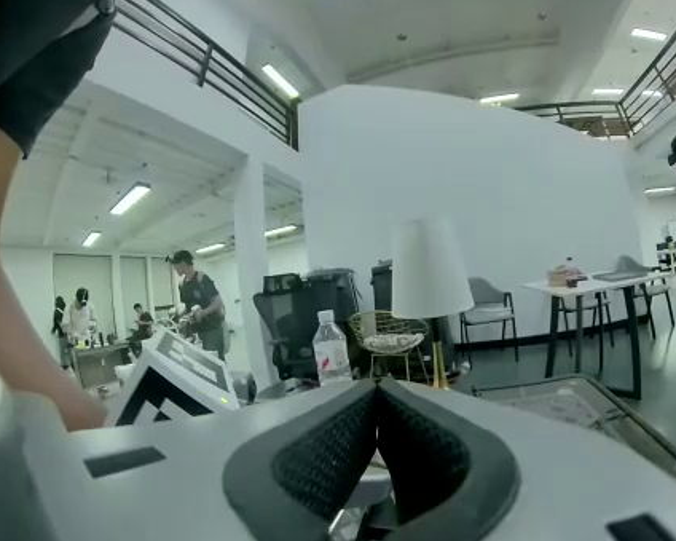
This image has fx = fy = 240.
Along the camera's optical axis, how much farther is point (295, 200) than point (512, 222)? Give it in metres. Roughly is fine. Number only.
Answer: 2.6
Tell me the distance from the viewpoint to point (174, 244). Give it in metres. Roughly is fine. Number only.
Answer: 5.9
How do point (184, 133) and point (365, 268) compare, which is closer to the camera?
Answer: point (184, 133)
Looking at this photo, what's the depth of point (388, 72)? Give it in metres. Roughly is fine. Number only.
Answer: 4.7
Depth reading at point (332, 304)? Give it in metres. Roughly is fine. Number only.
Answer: 2.1
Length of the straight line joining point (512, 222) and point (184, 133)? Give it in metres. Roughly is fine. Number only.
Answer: 3.2
